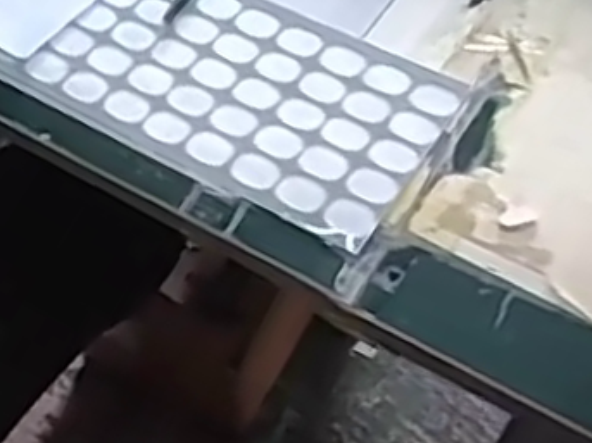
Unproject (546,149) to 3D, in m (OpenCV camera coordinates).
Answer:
(0.137, -0.040, 0.594)

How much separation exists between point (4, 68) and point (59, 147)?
0.228ft

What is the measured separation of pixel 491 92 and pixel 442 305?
0.145 m

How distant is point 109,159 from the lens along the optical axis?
0.585 meters

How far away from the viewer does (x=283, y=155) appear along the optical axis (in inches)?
23.02

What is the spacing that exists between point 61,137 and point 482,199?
233mm

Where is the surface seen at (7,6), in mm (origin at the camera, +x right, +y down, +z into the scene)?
(-177, -133, 644)

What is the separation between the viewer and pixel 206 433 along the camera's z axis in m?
1.308

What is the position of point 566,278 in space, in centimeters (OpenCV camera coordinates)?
(13.7, 2.8, 55.3)

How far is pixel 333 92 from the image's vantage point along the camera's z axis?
613 mm

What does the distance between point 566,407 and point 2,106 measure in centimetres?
34.4

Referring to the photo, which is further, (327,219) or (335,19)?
(335,19)

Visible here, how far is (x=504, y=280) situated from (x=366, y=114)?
0.404 ft

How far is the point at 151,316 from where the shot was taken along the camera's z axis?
1079 mm

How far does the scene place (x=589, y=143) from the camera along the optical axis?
602mm

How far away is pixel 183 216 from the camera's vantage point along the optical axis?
56.7 centimetres

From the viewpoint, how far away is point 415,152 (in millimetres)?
589

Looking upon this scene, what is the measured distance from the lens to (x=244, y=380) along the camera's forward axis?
3.936ft

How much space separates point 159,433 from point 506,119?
80.8 cm
